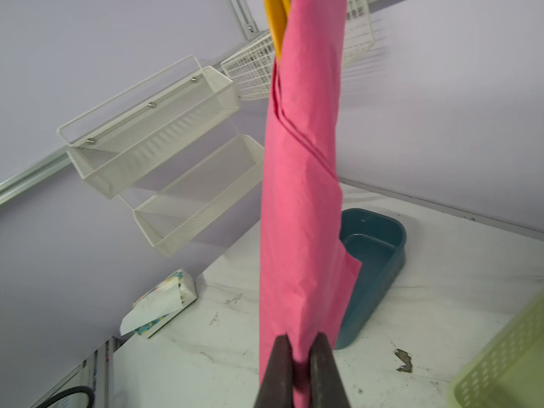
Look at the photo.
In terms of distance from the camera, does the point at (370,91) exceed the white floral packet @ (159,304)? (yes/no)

No

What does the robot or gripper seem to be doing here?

It seems to be handling a piece of pink fabric above a table.

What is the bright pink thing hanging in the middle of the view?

A piece of pink cloth

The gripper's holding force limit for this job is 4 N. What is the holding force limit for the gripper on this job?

The holding force limit is 4 N.

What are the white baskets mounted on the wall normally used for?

They are used for storing and organizing small items off the table.

